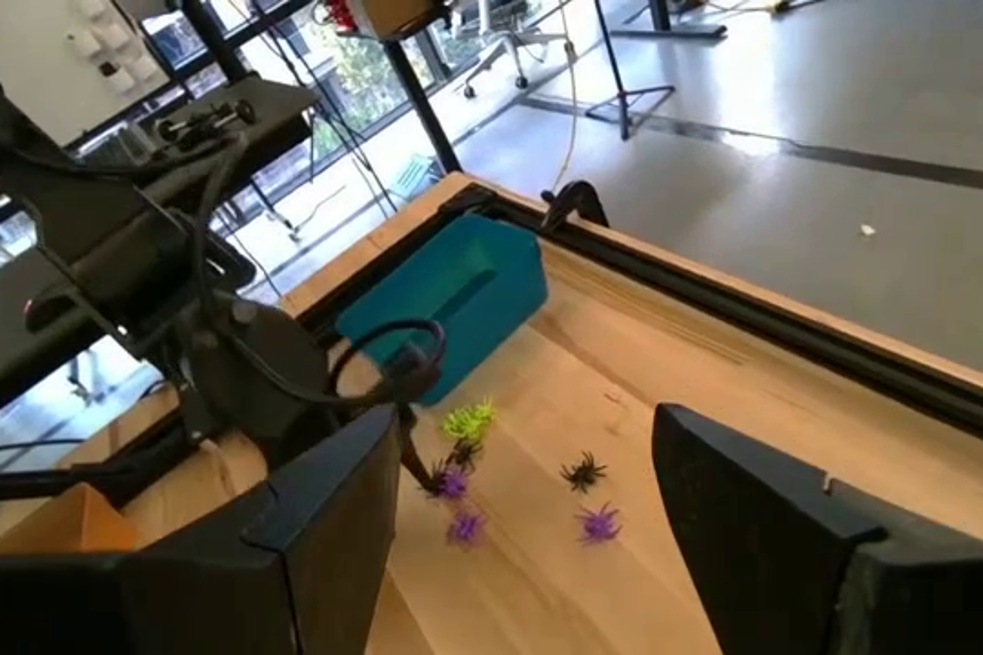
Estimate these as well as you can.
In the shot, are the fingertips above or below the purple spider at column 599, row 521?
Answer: The fingertips appear above the purple spider at column 599, row 521 in the shot.
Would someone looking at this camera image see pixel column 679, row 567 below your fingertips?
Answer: Yep.
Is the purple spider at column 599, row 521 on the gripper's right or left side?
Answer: Right, judging by the image.
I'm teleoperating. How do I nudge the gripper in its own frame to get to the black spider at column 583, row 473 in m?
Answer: 0.063 metres to the right, 0.191 metres down and 0.262 metres forward.
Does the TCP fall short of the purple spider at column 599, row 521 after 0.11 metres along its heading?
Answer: Yep
